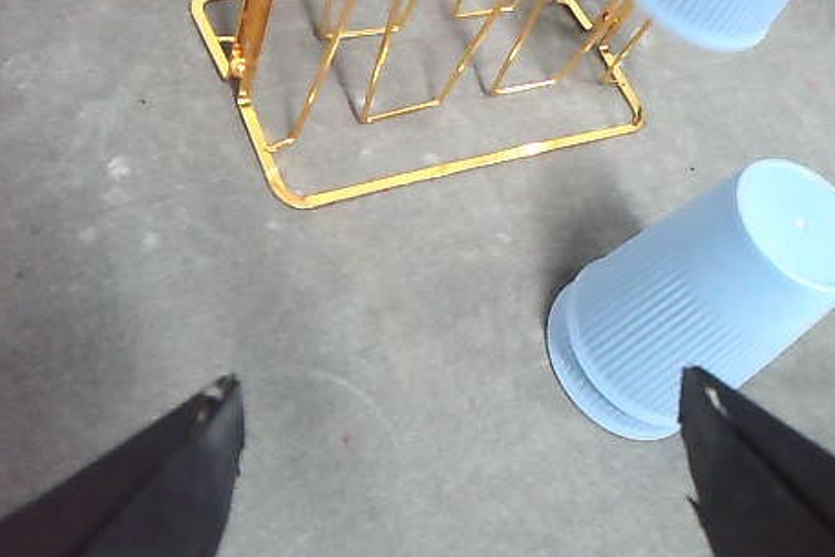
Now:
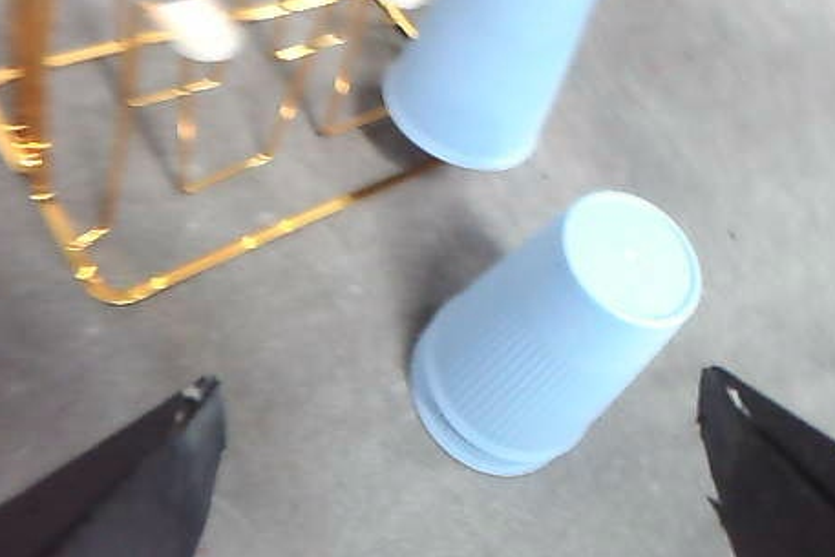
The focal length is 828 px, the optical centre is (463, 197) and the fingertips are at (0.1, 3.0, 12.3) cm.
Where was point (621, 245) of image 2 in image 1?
[793, 210]
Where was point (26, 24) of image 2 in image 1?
out of view
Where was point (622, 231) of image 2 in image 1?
[793, 197]
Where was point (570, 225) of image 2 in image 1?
[744, 182]
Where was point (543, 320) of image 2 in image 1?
[704, 274]
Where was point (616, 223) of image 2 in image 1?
[788, 189]
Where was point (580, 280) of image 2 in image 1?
[750, 234]
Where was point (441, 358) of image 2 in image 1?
[583, 309]
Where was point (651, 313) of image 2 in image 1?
[816, 278]
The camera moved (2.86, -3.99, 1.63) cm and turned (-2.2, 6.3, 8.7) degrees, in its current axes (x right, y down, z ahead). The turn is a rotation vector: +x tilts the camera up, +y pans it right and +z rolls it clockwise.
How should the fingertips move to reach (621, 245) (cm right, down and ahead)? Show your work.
In image 1: (793, 210)
Lens distortion: small
With the camera's turn undone = (793, 210) rotated by (2.2, -6.3, -8.7) degrees = (688, 137)
Disparity in y = 137 - 245 = -108 px
Pixels from centre = 137 - 197 = -60 px
Depth = (focal length * move down - pixels from centre * move ahead) / disparity = (828 * (-3.99) - (-60) * 1.63) / (-108) = (-3303.72 - (-97.8)) / (-108) = -3205.92 / (-108) = 29.7 cm
Right of the camera = (x - centre x) * depth / focal length = (621 - 463) * 29.7 / 828 = 5.7 cm
Down from the camera = (y - centre y) * depth / focal length = (245 - 197) * 29.7 / 828 = 1.7 cm
From the fingertips = (right, down, depth) - fingertips = (5.7, 1.7, 29.7) - (0.1, 3.0, 12.3) = (5.6, -1.3, 17.4) cm
Would closing now pinch that exact spot? no
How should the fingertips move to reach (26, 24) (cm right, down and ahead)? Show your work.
In image 1: out of view, so can't triangulate
Depth ~ 28.8 cm
Right of the camera = (x - centre x) * depth / focal length = (26 - 463) * 28.8 / 828 = -15.2 cm
Down from the camera = (y - centre y) * depth / focal length = (24 - 197) * 28.8 / 828 = -6.0 cm
From the fingertips = (right, down, depth) - fingertips = (-15.2, -6.0, 28.8) - (0.1, 3.0, 12.3) = (-15.3, -9.0, 16.5) cm
Would closing now pinch that exact spot? no
